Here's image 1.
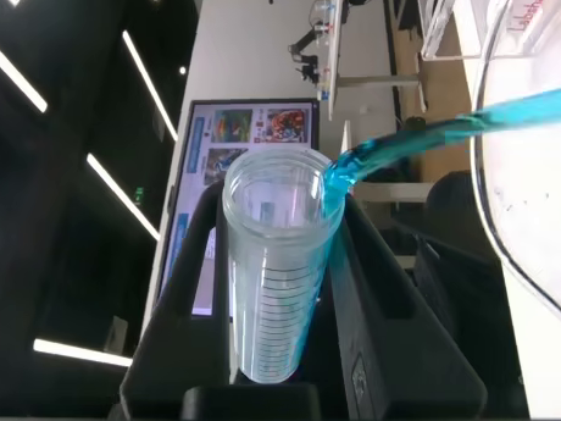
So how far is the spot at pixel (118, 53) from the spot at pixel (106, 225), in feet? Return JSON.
{"estimate_ft": 7.4}
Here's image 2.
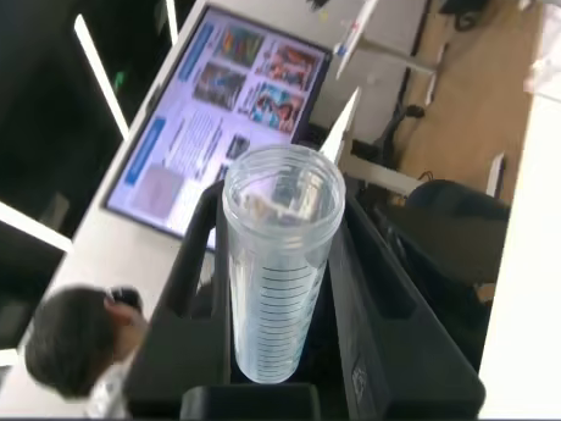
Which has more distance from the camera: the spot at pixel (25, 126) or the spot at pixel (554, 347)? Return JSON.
{"estimate": "spot at pixel (25, 126)"}
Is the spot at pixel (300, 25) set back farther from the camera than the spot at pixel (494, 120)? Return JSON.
{"estimate": true}
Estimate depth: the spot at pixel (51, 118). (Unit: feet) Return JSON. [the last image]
{"estimate_ft": 13.3}
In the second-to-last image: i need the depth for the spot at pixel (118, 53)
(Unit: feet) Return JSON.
{"estimate_ft": 16.3}
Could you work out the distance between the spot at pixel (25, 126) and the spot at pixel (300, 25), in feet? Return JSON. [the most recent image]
{"estimate_ft": 9.7}
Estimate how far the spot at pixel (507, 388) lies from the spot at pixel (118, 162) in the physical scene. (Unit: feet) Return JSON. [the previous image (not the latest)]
{"estimate_ft": 16.2}
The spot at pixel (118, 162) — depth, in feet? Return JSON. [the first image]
{"estimate_ft": 15.8}
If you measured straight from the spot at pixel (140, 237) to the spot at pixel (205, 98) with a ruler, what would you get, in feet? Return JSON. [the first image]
{"estimate_ft": 6.8}
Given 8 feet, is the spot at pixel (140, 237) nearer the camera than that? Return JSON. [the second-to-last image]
{"estimate": false}
